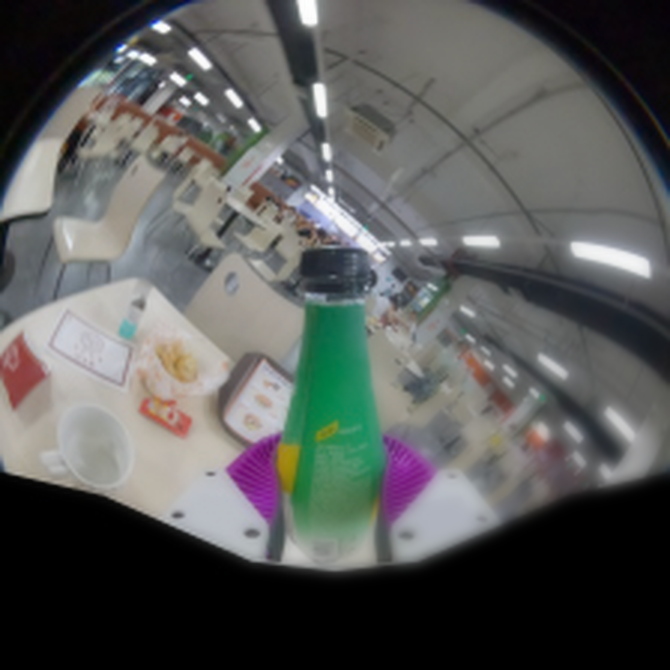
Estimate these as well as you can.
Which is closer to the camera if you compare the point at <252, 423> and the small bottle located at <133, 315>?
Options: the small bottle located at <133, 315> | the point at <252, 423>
the small bottle located at <133, 315>
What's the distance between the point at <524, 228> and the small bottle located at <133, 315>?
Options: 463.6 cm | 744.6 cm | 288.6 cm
463.6 cm
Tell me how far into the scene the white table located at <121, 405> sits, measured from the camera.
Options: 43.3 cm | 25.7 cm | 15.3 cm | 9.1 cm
25.7 cm
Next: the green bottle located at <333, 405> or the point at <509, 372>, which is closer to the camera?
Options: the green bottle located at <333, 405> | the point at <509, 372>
the green bottle located at <333, 405>
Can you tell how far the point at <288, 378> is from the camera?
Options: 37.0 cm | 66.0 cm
66.0 cm
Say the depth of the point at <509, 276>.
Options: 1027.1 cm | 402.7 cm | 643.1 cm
402.7 cm
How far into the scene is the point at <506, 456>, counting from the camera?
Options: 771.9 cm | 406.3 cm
406.3 cm
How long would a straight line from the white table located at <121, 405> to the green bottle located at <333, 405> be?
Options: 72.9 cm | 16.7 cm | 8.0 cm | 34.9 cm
34.9 cm
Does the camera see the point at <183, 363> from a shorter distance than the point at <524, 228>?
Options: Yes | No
Yes
